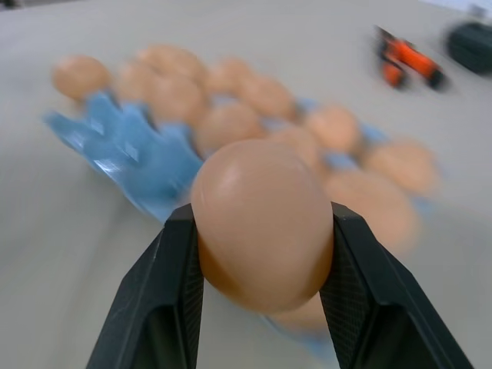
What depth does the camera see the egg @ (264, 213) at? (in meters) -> about 0.071 meters
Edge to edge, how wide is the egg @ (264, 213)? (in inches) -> about 1.3 inches
